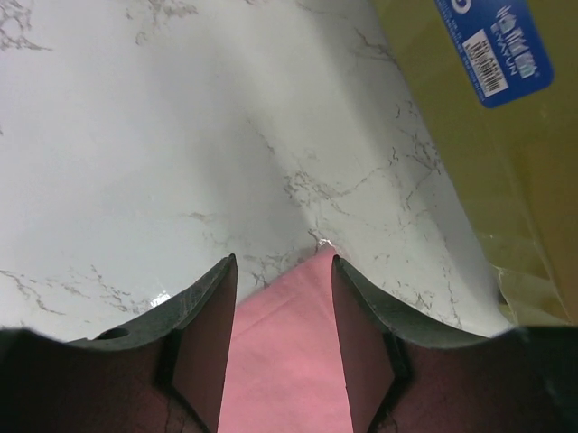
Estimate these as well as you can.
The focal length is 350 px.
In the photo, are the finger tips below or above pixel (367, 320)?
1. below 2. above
2

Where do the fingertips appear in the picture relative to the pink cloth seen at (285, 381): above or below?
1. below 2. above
2

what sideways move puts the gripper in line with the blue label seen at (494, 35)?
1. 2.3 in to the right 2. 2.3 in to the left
1

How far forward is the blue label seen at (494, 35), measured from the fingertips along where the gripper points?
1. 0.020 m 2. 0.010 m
1

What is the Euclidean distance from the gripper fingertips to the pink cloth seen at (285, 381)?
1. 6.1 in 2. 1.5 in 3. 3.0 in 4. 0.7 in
3

